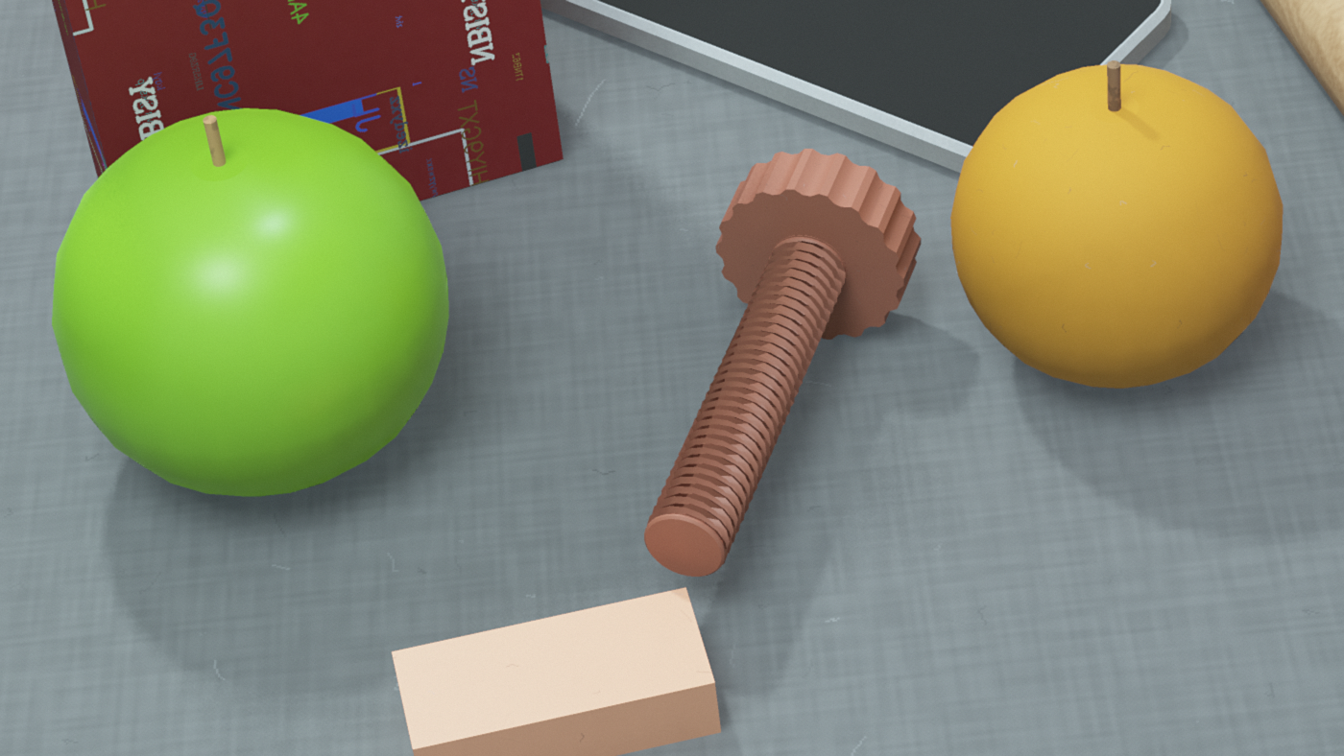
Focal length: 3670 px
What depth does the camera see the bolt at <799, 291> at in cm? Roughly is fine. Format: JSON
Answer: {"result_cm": 70}
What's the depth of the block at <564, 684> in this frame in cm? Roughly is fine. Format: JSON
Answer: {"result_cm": 65}
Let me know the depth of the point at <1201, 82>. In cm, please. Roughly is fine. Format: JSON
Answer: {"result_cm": 78}
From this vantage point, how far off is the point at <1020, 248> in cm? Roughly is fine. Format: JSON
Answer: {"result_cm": 68}
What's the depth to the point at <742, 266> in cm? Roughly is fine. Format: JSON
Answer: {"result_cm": 72}
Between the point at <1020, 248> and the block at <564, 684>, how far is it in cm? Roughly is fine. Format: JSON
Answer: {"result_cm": 12}
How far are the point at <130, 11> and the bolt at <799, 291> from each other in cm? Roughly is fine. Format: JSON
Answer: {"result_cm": 14}
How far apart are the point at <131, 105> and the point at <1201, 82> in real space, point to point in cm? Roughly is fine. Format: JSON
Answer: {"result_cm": 23}
